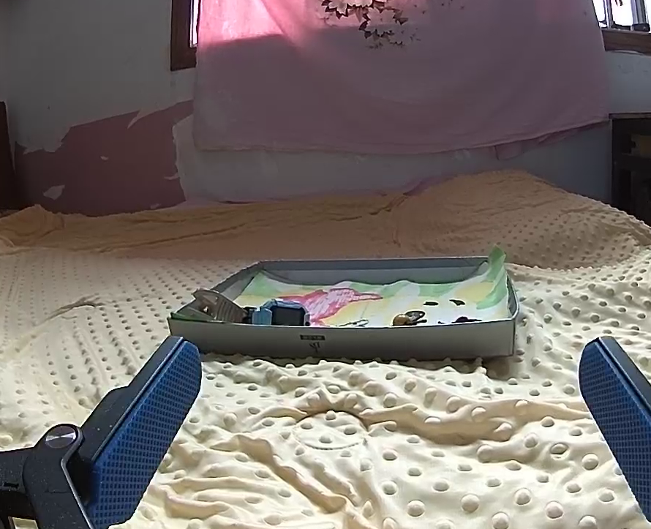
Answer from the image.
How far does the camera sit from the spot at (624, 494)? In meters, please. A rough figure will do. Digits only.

0.17

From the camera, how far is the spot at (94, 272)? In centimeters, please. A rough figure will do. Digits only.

72

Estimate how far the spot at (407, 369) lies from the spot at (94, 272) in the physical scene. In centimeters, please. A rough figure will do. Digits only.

60

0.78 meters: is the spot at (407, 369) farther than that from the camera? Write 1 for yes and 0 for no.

0

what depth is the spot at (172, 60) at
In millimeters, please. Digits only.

1349

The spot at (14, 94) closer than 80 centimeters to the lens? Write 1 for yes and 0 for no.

0

